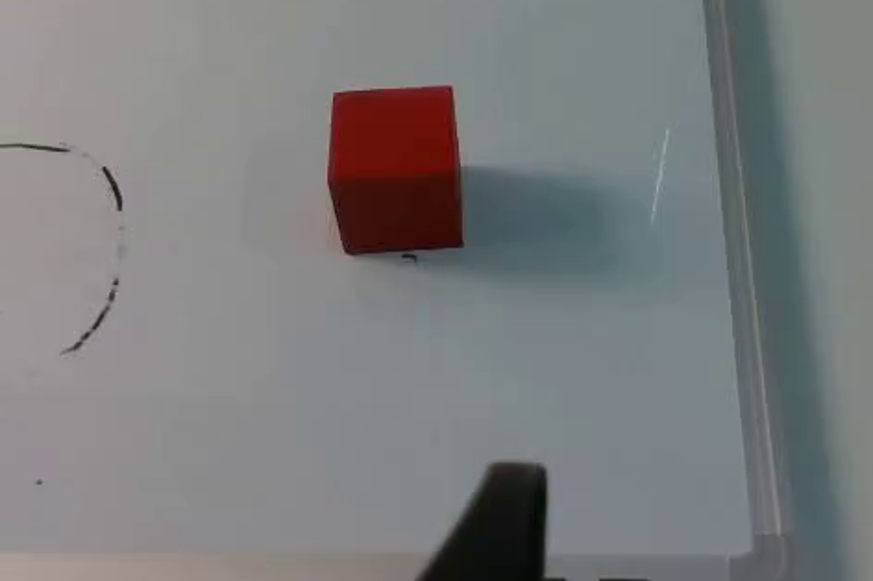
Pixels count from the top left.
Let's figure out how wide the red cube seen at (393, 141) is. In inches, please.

2.0 in.

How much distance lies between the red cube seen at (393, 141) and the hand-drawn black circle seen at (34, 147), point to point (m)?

0.183 m.

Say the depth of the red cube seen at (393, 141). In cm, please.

44.4 cm.

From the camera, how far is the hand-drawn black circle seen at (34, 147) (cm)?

50.9 cm.

